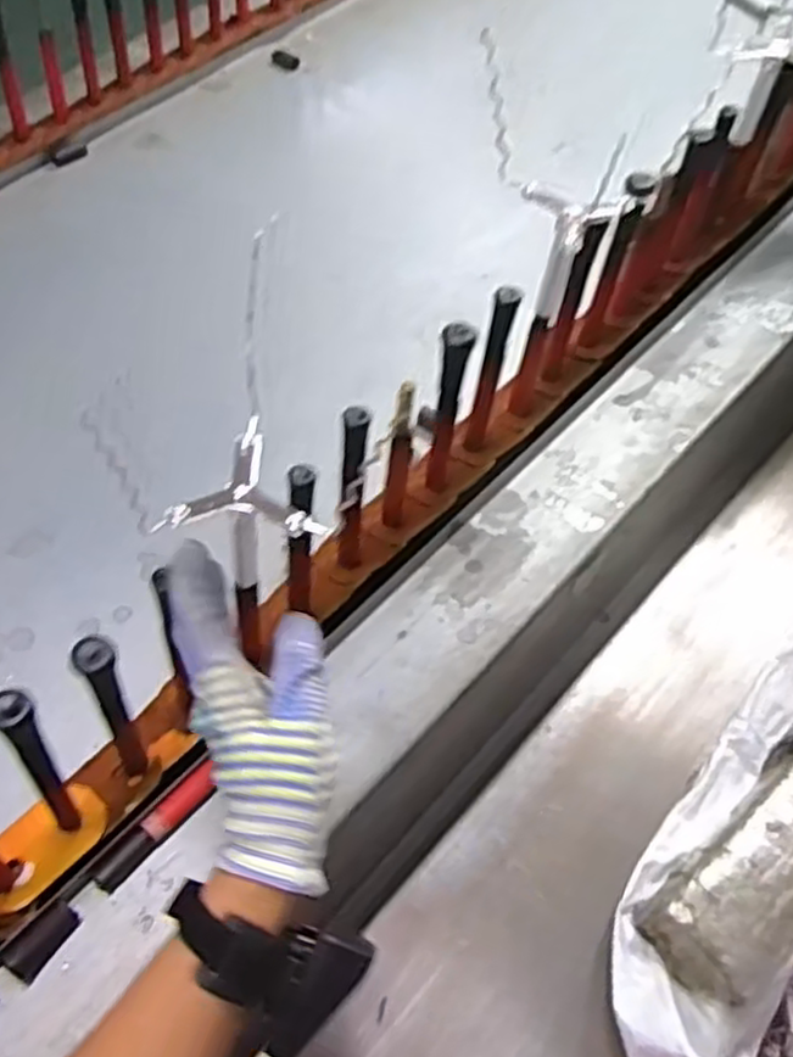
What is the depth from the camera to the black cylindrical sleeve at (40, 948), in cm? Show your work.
Edge pixels: (69, 904), (10, 975)
True size across the view ≈ 5.5 cm
Size in the image = √((69 − 10)² + (975 − 904)²) = 92 px
Focal length ≈ 880 px
Depth = focal length × true size / size in the image = 880 × 5.5 / 92 = 52.6 cm
